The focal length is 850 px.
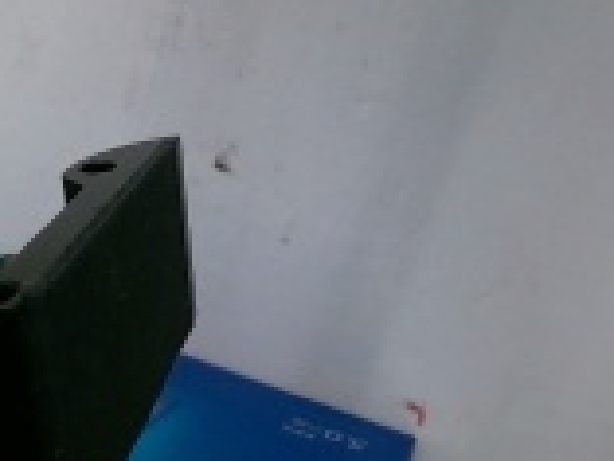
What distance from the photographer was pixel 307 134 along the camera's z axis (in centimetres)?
36.5

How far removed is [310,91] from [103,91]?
9.3 centimetres

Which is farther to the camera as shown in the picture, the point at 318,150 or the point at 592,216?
the point at 318,150

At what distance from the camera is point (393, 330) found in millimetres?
367

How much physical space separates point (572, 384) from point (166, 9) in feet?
0.78

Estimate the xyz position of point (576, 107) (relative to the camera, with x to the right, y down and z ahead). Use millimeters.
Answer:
(111, -51, 337)

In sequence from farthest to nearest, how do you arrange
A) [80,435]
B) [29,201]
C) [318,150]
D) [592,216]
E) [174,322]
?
1. [29,201]
2. [318,150]
3. [592,216]
4. [174,322]
5. [80,435]

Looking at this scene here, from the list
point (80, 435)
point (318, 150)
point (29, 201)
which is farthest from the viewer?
point (29, 201)

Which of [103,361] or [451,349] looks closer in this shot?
[103,361]

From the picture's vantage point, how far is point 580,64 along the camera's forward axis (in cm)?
33.4

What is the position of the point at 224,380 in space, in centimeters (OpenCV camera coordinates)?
(-3.4, 6.4, 37.5)

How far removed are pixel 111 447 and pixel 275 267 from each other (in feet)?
0.94

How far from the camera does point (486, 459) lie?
36.4cm

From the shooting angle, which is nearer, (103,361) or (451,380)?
(103,361)

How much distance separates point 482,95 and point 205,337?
0.16 m

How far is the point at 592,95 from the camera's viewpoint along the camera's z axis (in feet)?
1.10

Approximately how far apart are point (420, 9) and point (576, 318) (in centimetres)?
14.5

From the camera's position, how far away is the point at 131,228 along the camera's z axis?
0.305 ft

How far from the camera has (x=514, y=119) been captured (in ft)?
1.13

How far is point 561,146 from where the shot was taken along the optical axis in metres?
0.34

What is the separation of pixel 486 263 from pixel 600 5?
0.12 meters

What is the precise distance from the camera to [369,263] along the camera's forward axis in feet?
1.20

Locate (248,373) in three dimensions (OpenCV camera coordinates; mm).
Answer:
(-24, 62, 384)
